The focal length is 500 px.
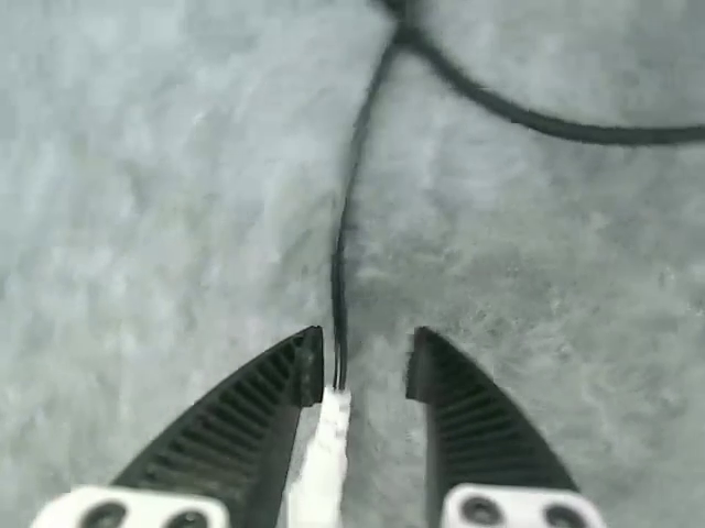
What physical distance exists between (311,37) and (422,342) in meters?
0.078

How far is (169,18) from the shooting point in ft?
0.375

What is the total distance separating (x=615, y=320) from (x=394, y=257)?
0.220 ft

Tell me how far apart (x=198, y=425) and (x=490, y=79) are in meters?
0.102

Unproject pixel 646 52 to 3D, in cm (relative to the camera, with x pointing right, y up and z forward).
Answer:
(7.1, 5.3, 12.4)

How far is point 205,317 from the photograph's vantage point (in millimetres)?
135

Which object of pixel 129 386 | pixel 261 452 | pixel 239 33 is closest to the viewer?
pixel 261 452

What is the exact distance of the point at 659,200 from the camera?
0.135 m

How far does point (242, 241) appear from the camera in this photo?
13.0cm

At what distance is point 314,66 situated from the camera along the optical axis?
0.119 meters

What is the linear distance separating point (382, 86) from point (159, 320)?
8.5 cm

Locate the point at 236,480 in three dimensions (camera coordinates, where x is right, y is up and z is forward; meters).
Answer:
(-0.020, -0.035, 0.080)

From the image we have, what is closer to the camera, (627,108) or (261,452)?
(261,452)

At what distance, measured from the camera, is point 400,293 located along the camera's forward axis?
0.137 meters

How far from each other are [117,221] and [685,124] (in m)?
0.149

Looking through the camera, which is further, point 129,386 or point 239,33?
point 129,386

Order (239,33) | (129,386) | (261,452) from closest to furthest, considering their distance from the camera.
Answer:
1. (261,452)
2. (239,33)
3. (129,386)

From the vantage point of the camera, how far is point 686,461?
159 mm

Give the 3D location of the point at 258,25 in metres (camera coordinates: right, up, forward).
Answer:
(-0.024, 0.056, 0.116)

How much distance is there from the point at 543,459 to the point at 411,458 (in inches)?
2.83

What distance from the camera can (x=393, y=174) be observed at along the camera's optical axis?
0.128 m

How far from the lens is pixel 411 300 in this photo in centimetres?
13.8

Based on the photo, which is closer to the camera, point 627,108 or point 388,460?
point 627,108
